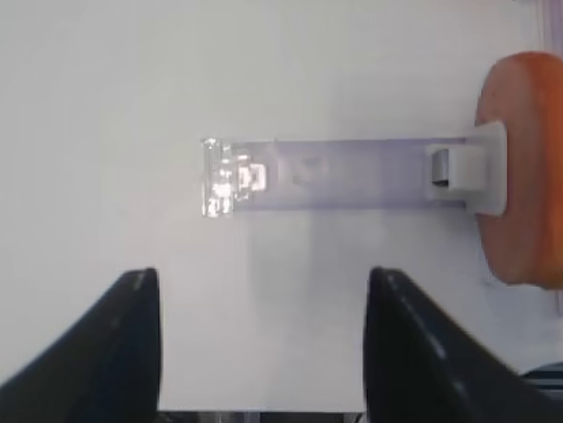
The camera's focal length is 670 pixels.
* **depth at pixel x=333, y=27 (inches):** 12.6
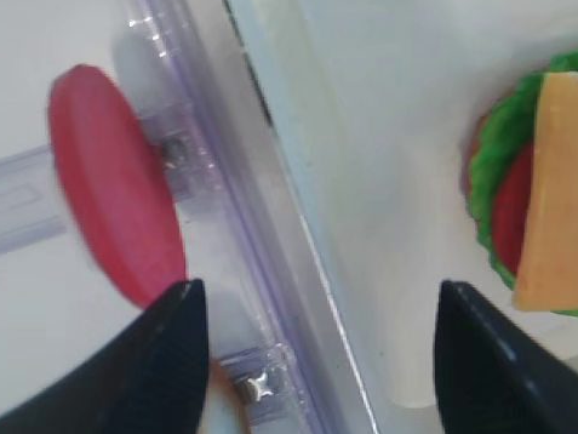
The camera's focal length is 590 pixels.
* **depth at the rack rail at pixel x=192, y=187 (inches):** 9.5
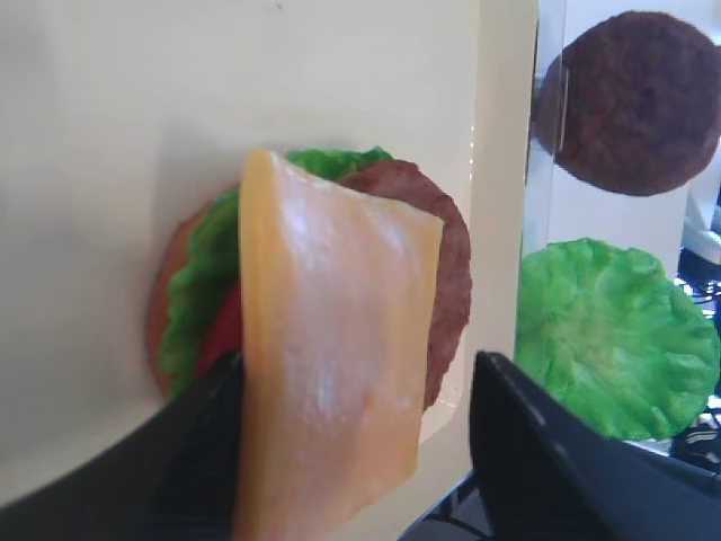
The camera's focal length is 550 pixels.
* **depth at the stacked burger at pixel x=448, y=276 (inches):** 7.4
